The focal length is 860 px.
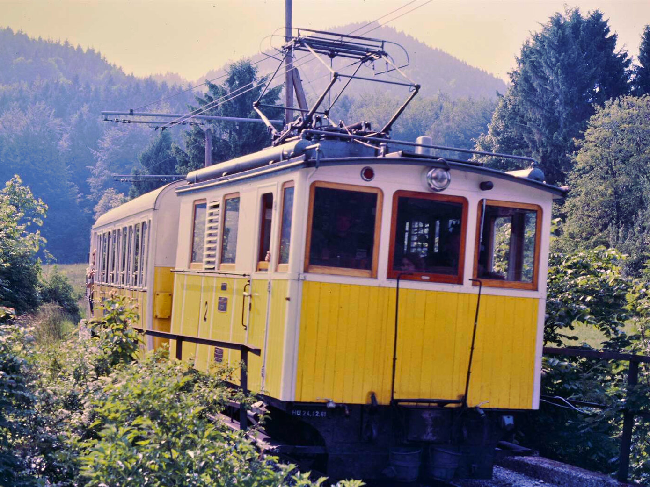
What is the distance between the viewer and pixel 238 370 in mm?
9012

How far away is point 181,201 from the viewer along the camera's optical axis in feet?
38.3

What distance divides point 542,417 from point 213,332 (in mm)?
4014

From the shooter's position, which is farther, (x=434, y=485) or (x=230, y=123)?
(x=230, y=123)

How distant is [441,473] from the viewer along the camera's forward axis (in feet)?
26.4

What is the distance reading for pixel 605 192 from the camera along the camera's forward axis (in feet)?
157

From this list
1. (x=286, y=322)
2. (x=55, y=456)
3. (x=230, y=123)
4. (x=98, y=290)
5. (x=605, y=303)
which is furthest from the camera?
(x=230, y=123)

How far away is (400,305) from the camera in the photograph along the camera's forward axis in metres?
8.03

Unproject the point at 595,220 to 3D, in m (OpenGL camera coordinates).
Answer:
(15.46, 1.30, -48.91)

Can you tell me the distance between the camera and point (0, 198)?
937 inches

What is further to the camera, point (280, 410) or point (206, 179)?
point (206, 179)

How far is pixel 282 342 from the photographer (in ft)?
25.8

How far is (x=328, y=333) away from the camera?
310 inches

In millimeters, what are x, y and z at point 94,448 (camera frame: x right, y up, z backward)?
(-1405, -1252, -5284)

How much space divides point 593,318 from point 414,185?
3.41 m

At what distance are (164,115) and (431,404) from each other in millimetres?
15618

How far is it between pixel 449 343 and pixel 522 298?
0.94 meters

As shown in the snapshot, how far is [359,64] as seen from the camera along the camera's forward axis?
1045 cm

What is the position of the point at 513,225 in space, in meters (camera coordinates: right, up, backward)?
(1.90, 0.18, -8.64)

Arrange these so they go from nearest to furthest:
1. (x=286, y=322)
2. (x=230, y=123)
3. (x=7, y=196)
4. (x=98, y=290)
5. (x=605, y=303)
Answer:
(x=286, y=322) → (x=605, y=303) → (x=98, y=290) → (x=7, y=196) → (x=230, y=123)

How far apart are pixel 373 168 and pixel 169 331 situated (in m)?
6.14

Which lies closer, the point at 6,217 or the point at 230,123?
the point at 6,217

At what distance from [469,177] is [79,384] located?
13.9ft
